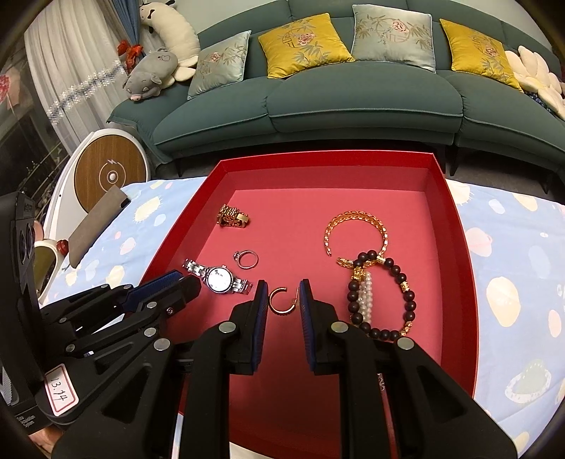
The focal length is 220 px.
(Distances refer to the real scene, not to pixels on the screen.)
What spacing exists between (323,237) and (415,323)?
112 millimetres

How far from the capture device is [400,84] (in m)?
0.515

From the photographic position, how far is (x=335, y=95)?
594mm

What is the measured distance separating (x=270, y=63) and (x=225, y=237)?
3.428ft

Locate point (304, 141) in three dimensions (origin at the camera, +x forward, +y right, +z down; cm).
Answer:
(100.6, 10.7, -43.1)

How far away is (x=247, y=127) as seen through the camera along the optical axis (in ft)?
2.540

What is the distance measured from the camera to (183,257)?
200 mm

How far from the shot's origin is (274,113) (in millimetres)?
704

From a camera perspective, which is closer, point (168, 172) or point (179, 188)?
point (179, 188)

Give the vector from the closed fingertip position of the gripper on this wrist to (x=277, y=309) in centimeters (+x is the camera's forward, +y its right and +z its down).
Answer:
(3.4, -0.6, 2.7)

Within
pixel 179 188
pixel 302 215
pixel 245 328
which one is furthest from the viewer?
pixel 179 188

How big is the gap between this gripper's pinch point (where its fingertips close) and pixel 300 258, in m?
0.063

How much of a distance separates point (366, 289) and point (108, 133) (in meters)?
1.238

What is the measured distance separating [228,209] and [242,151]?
109.5cm

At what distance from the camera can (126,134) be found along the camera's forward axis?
855mm

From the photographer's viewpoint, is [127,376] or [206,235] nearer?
[127,376]

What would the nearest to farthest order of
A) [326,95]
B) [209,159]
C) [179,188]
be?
[179,188]
[326,95]
[209,159]

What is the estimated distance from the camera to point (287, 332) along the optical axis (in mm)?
150

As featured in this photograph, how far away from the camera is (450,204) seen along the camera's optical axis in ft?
0.418

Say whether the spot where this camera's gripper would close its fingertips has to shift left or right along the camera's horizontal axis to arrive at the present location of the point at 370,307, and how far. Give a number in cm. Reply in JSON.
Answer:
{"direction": "right", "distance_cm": 5.8}

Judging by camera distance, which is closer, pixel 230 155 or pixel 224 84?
pixel 224 84

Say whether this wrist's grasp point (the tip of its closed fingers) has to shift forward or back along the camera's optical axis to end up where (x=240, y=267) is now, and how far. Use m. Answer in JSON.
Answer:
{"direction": "forward", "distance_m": 0.067}

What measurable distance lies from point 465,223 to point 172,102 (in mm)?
1422

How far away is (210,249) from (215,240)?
12mm

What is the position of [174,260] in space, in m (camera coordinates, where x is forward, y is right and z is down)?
(0.190, -0.104, 0.030)

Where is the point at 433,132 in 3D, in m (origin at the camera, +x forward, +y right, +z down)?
(0.566, 0.523, -0.335)

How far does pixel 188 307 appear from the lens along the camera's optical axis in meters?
0.183
